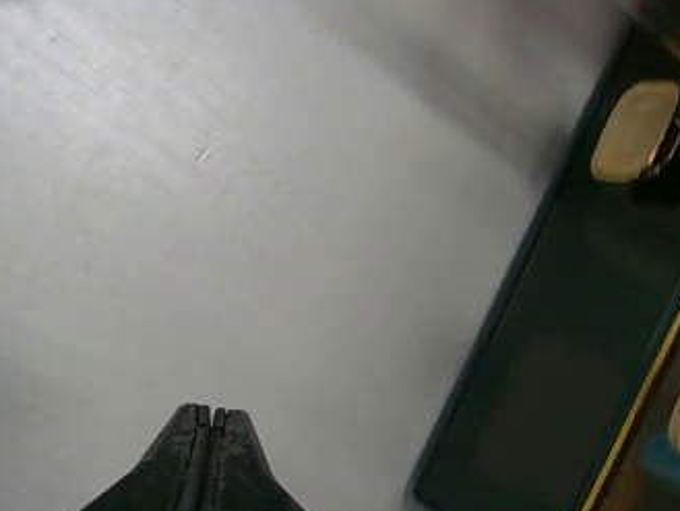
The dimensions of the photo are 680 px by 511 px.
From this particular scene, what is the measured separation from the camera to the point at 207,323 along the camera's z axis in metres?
0.291

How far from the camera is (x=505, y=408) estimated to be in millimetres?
325

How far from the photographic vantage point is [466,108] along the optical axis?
33.2 centimetres

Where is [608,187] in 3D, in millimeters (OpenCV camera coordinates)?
(103, -26, 333)

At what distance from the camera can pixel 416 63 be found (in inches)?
12.50

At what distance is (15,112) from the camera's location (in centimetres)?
24.8

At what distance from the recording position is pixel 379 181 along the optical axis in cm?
31.7

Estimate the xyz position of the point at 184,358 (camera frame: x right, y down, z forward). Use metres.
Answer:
(-0.056, 0.037, 0.288)

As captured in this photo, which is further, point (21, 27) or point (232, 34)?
point (232, 34)

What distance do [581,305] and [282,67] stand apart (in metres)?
0.142

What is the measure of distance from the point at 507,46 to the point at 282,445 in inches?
7.09

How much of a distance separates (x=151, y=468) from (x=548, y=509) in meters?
0.217

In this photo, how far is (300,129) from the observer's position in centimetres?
29.8

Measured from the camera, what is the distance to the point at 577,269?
32.8cm

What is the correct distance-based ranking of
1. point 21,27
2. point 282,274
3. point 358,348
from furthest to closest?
point 358,348, point 282,274, point 21,27

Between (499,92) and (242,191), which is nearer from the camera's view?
(242,191)

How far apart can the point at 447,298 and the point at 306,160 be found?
87 millimetres

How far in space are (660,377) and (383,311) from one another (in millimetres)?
103

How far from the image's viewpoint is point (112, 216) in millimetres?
268

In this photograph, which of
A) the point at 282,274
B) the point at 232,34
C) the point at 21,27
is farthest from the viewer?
the point at 282,274

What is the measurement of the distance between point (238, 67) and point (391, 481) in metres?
0.180

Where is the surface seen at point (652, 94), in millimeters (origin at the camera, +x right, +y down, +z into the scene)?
(113, -58, 319)
